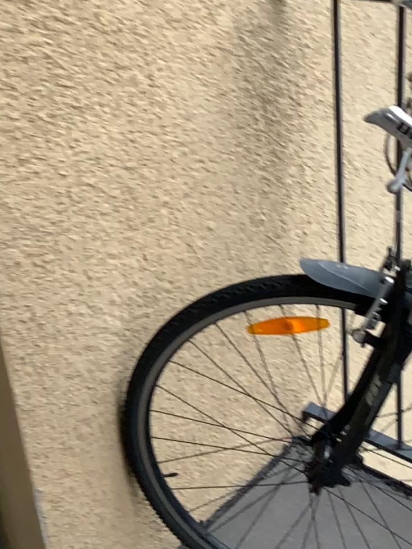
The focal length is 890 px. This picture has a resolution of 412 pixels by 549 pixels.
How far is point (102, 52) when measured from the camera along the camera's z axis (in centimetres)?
133

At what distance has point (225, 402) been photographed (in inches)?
71.9

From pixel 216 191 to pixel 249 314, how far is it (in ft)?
0.82

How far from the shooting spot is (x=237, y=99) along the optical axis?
158 cm

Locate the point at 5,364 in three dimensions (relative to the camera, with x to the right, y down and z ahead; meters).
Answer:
(-0.31, 0.14, 1.40)

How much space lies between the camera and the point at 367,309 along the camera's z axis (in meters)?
1.39

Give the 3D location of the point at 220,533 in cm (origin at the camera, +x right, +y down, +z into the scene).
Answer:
(3, 50, 181)

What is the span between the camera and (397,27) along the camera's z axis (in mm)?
1739

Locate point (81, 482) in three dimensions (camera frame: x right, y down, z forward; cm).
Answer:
(-21, 35, 157)

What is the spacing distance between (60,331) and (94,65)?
16.5 inches

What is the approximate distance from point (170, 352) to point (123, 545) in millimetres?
453

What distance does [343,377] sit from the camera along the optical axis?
2100 millimetres

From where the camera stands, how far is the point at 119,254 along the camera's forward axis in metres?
1.49

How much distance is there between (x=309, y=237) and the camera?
1855mm

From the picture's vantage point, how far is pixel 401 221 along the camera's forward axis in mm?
1966
